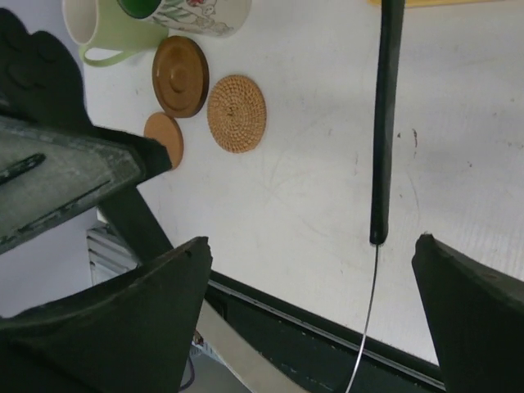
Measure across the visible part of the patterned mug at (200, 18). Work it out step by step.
Real span ≈ 12.1 cm
Endpoints: (134, 18), (246, 18)
Span in pixels = 246 - 134 = 112 px
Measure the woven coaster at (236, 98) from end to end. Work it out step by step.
Real span ≈ 9.5 cm
Endpoints: (236, 75), (236, 152)
Span in pixels = 152 - 75 = 77 px
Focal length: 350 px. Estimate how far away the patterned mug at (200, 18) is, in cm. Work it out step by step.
Depth = focal length * real span / span in pixels = 350 * 12.1 / 112 = 37.8 cm
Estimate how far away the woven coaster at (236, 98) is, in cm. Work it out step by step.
Depth = focal length * real span / span in pixels = 350 * 9.5 / 77 = 43.2 cm
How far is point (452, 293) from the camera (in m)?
0.107
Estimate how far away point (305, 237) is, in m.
0.433
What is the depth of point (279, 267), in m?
0.465
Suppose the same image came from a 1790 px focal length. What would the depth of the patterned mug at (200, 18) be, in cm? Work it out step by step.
Depth = focal length * real span / span in pixels = 1790 * 12.1 / 112 = 193.4 cm
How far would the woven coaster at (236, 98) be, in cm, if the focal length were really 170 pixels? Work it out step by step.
Depth = focal length * real span / span in pixels = 170 * 9.5 / 77 = 21.0 cm
